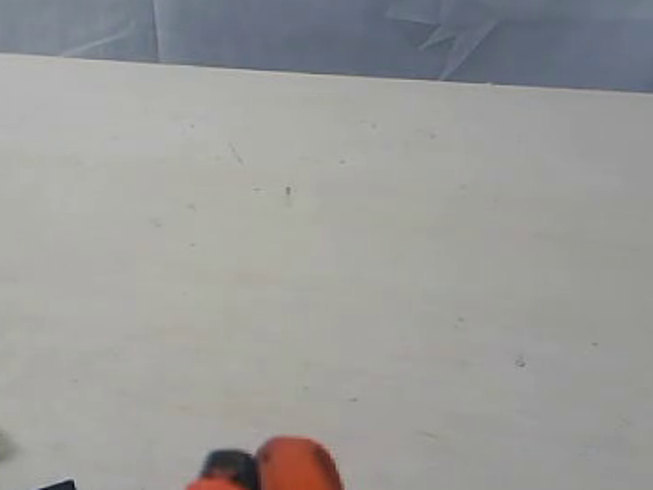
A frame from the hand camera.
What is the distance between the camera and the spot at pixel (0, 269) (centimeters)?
46.1

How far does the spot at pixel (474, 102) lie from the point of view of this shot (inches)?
25.6

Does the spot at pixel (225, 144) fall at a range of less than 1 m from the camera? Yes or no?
Yes.

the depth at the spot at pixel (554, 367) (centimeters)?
40.8

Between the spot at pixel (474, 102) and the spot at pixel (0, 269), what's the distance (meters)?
0.354

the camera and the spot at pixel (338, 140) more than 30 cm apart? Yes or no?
Yes.

